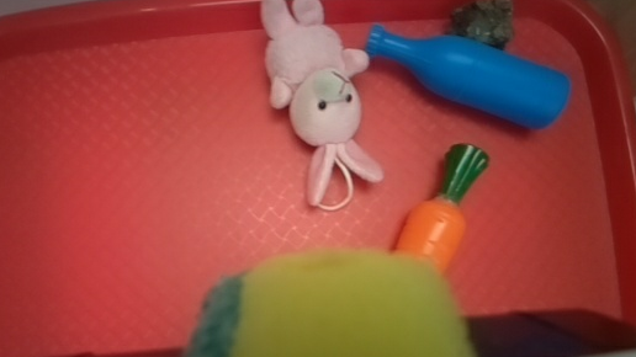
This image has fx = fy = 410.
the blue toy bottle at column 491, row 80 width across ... 30 millimetres.
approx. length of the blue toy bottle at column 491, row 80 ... 102 millimetres.
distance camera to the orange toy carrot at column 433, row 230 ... 189 millimetres.
